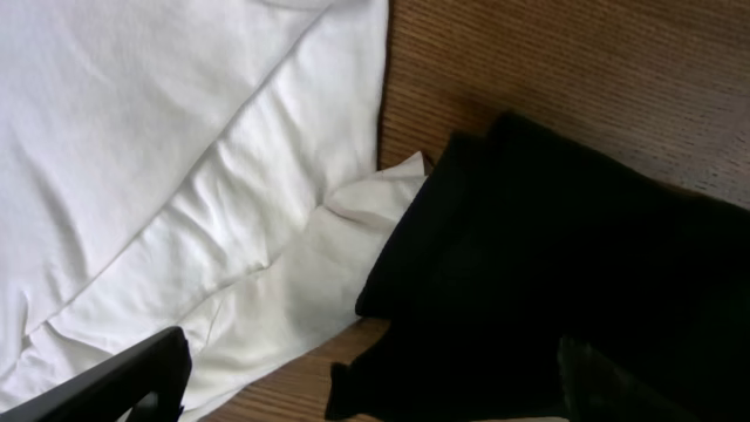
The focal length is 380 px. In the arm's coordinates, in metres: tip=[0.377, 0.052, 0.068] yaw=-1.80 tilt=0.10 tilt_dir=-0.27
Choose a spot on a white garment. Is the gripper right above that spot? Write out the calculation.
White garment: pixel (154, 177)
Spot straight below the gripper: (373, 232)
Error right in the image ≈ -0.082 m
Error up in the image ≈ 0.027 m
Image right, in the arm's axes = (cos(yaw), sin(yaw)) = (cos(-1.80), sin(-1.80)) = (-0.227, -0.974)
Image up, in the arm's axes = (-sin(yaw), cos(yaw)) = (0.974, -0.227)
Move = error right × image right + error up × image up = -0.082 × (-0.227, -0.974) + 0.027 × (0.974, -0.227) = (0.045, 0.074) m
Goal = tip + move = (0.377, 0.052) + (0.045, 0.074) = (0.422, 0.126) m
Length of the move = √(0.045² + 0.074²) = 0.087 m
Lined up (within 0.02 m)? 0.087 ≥ 0.02, so no
